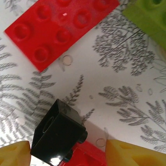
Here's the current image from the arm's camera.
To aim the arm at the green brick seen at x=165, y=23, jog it 2.4 inches right and 2.7 inches up.
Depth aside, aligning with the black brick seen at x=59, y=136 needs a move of 0.2 inches left and 0.5 inches up.
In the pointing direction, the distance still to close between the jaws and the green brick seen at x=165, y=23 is 1.3 inches.
